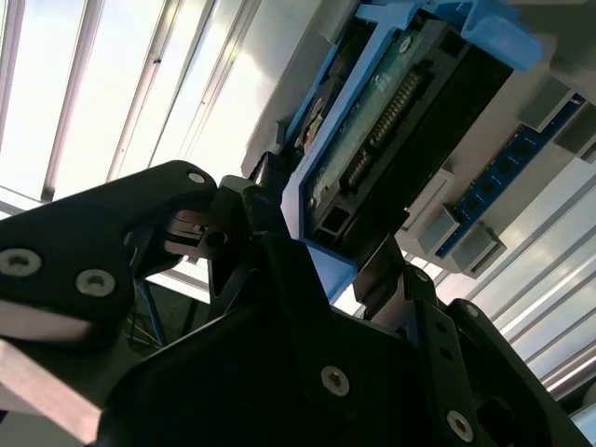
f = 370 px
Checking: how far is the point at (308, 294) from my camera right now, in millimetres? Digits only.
84
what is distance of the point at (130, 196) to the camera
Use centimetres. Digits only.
9.0
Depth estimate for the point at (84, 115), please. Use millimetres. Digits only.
249
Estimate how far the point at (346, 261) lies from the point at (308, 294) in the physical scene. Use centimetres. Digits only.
3.4
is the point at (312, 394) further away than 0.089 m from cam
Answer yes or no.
No.
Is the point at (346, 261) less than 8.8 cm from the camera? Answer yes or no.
No.
